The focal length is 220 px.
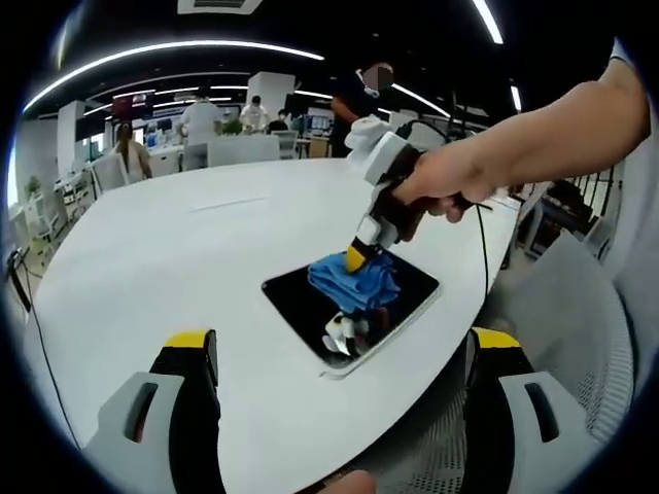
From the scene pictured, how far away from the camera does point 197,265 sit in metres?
0.307

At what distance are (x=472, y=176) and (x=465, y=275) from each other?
257 mm

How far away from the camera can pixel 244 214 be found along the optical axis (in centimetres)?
50.0

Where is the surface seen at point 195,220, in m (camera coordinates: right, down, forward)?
(-0.345, -0.058, 0.448)

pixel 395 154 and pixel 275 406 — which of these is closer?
pixel 275 406

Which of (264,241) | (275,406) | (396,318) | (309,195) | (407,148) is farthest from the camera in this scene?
(309,195)

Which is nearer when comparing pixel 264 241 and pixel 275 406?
pixel 275 406

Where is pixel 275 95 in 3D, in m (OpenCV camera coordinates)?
(-1.378, -3.323, 3.903)

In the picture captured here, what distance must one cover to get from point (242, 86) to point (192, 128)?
11.387ft

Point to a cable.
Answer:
(485, 258)

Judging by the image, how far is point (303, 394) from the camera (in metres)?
0.164

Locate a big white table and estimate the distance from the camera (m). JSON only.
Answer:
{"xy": [154, 257], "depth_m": 0.300}

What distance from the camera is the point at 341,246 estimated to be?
40.9 centimetres

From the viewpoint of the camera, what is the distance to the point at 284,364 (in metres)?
0.190

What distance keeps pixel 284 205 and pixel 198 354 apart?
0.538 meters

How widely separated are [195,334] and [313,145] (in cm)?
460.4

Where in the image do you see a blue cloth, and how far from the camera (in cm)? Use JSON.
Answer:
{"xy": [355, 280], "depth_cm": 27.3}

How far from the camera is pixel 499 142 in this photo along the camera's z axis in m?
0.136

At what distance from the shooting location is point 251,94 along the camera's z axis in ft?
12.338

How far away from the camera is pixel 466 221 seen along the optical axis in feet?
2.113

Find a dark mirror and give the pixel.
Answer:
(412,283)
